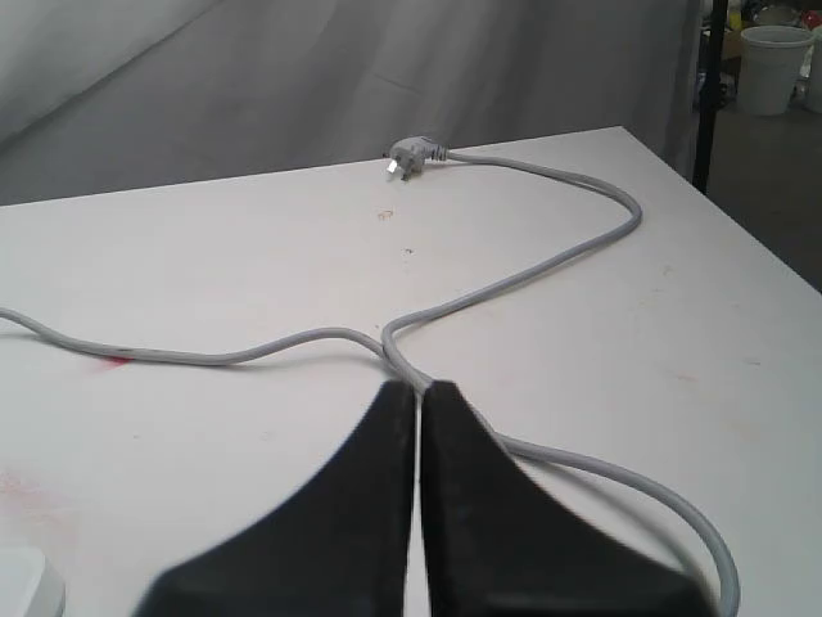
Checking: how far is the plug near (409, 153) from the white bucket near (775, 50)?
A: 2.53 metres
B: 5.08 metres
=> A
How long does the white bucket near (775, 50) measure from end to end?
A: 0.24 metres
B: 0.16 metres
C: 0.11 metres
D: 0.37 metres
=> D
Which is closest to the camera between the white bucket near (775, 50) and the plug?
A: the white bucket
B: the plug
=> B
